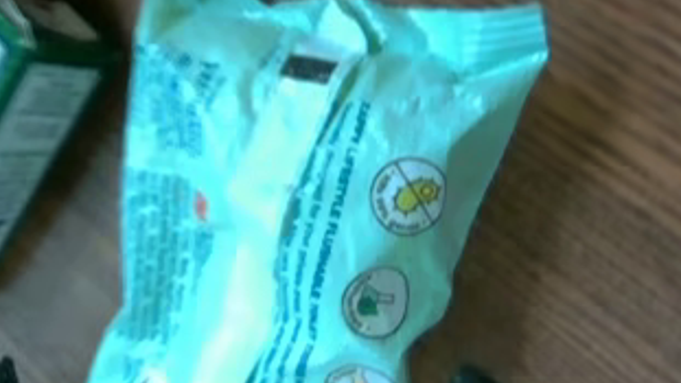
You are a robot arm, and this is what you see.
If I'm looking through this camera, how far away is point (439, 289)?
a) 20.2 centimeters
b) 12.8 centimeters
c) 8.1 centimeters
b) 12.8 centimeters
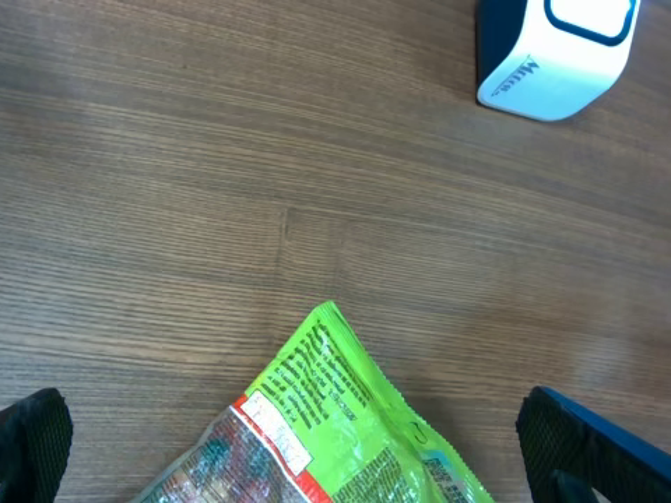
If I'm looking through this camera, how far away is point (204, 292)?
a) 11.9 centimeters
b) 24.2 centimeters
b) 24.2 centimeters
